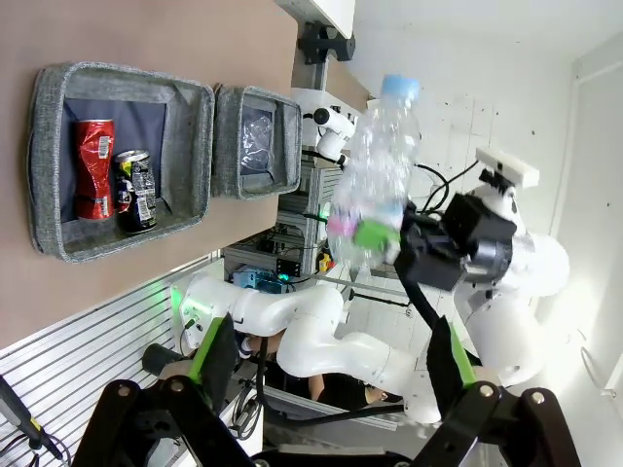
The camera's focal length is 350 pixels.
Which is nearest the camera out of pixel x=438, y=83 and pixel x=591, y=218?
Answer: That would be pixel x=591, y=218.
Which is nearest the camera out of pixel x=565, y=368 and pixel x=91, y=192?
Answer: That would be pixel x=91, y=192.
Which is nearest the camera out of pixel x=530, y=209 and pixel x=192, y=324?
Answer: That would be pixel x=192, y=324.
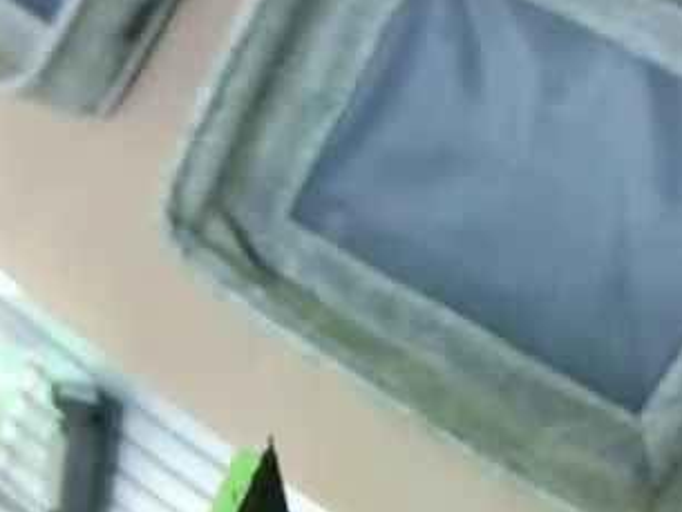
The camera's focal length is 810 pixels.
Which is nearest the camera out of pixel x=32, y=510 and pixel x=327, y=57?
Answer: That would be pixel x=327, y=57.
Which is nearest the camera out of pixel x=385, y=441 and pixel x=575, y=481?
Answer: That would be pixel x=575, y=481.
